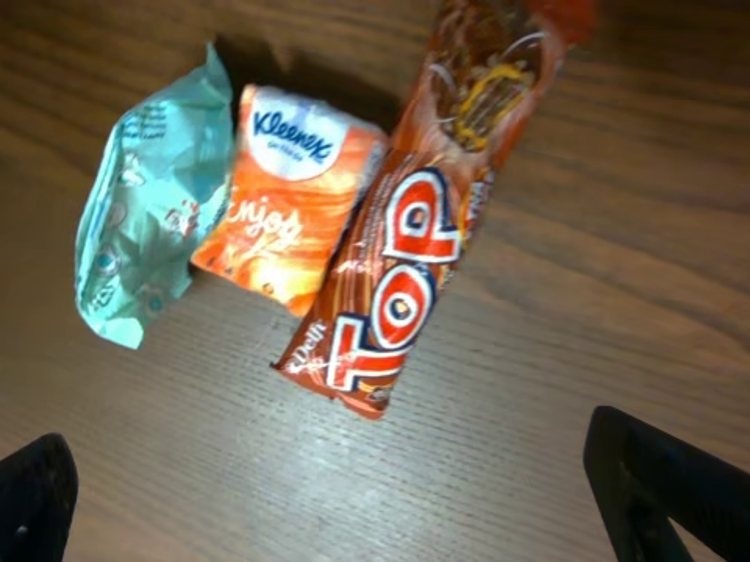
**If the orange packet at 310,150 were in the middle of the frame, which direction, left or right, would the camera turn to put the green packet at 153,211 there instead?**
Left.

**In standard image pixel coordinates, would the check x(the green packet at 153,211) < x(the orange packet at 310,150) pass?**
Yes.

